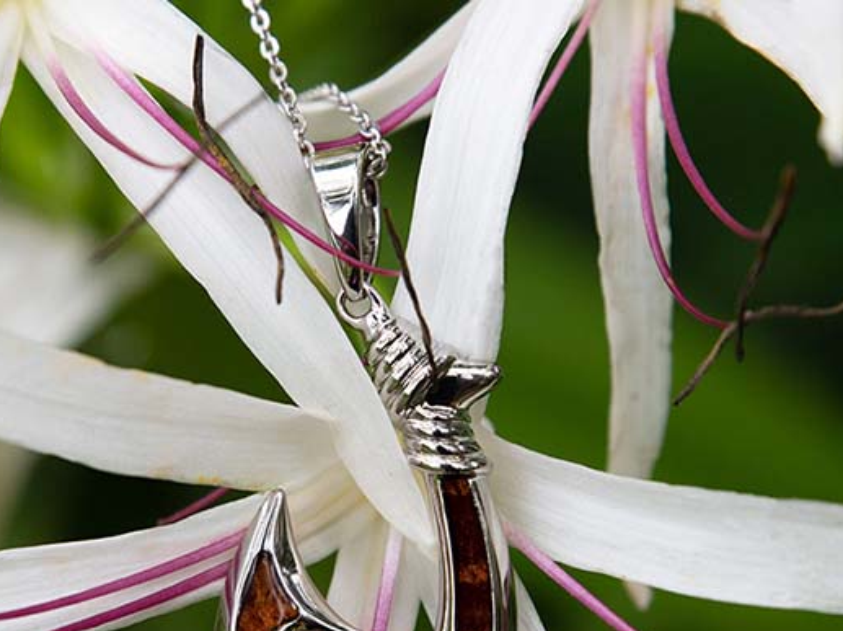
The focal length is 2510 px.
> How distant is the silver pendant setting at pixel (295, 615) from the curved petal at pixel (250, 297)? I need it in meters. A rough figure will do. Tell me briefly.
I get 0.02 m.
